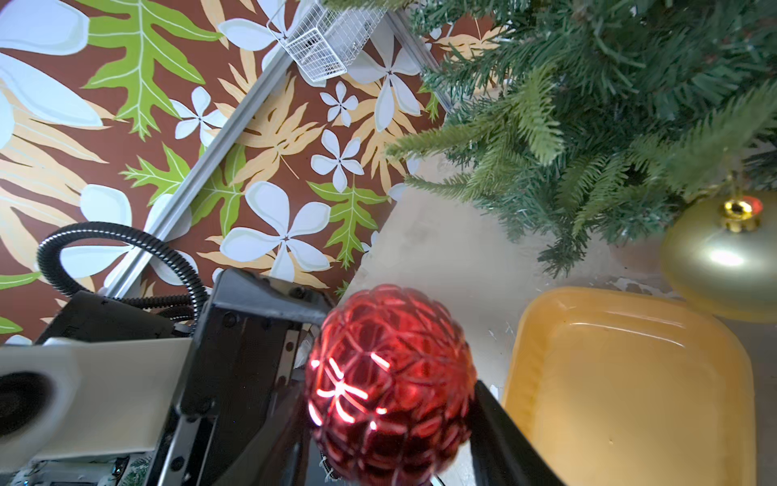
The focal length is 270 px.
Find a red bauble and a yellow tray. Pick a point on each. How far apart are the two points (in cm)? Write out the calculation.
Red bauble: at (389, 378), depth ≈ 6.9 cm
Yellow tray: at (629, 387), depth ≈ 27.4 cm
Gap in the image plane ≈ 26.6 cm
Depth gap = 27.4 − 6.9 = 20.5 cm
Distance = √(gap in the image plane² + depth gap²) = √(26.6² + 20.5²) = 33.6 cm
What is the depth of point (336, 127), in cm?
69.4
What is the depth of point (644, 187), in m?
0.16
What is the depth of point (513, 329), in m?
0.38
